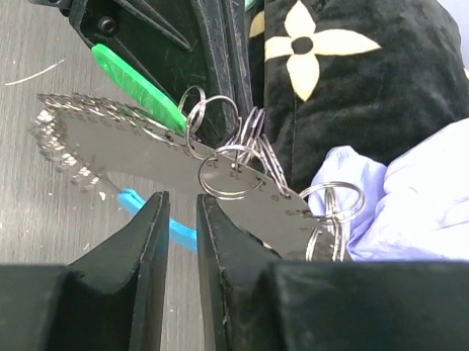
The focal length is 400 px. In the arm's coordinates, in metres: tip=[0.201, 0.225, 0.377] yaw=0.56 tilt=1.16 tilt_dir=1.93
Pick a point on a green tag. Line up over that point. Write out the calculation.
Green tag: pixel (158, 104)
Going straight down, the gripper lands at: (54, 236)
Error right in the picture ~ -0.014 m (as if seen from straight overhead; perspective puts the point's pixel right of the landing spot)
Error up in the picture ~ 0.032 m
Picture right, in the arm's axes = (cos(yaw), sin(yaw)) = (cos(0.56), sin(0.56)) = (0.847, 0.531)
Picture up, in the arm's axes = (-sin(yaw), cos(yaw)) = (-0.531, 0.847)
Move = error right * picture right + error up * picture up = -0.014 * (0.847, 0.531) + 0.032 * (-0.531, 0.847) = (-0.029, 0.020) m
Goal = tip + move = (0.201, 0.225) + (-0.029, 0.020) = (0.172, 0.245) m
Length of the move = sqrt((-0.029)**2 + 0.020**2) = 0.035 m
Lined up before the move (within 0.02 m)? 0.035 >= 0.02, so no
